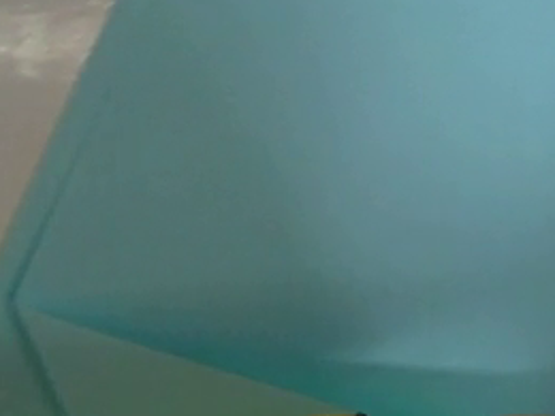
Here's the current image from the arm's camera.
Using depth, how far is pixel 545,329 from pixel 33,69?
0.088 metres
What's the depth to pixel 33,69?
0.086 metres
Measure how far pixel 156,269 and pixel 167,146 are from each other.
0.014 metres
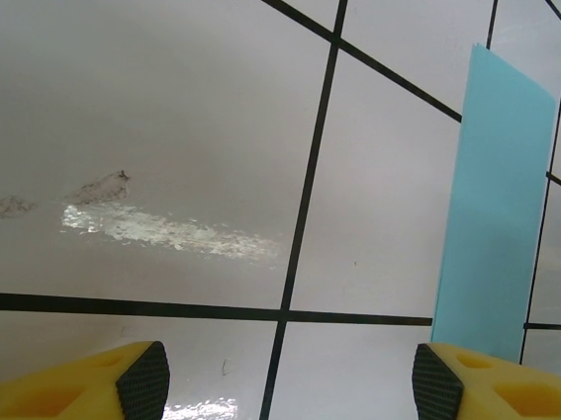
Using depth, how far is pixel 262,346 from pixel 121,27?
0.103 metres
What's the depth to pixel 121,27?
0.100 metres
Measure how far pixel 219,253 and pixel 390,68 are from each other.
0.103 metres
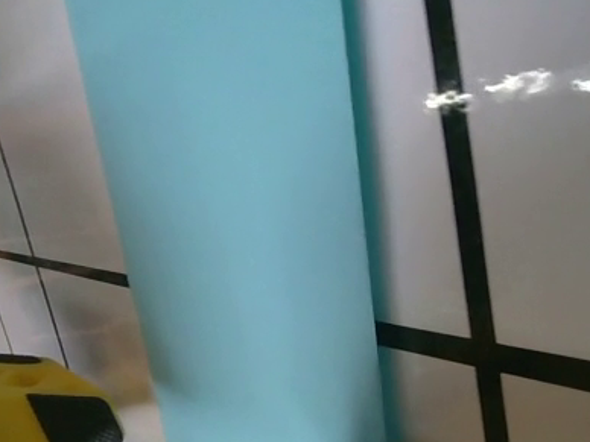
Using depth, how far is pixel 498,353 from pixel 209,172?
0.065 metres
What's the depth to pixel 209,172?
0.116 metres
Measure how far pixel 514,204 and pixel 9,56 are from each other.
0.171 metres
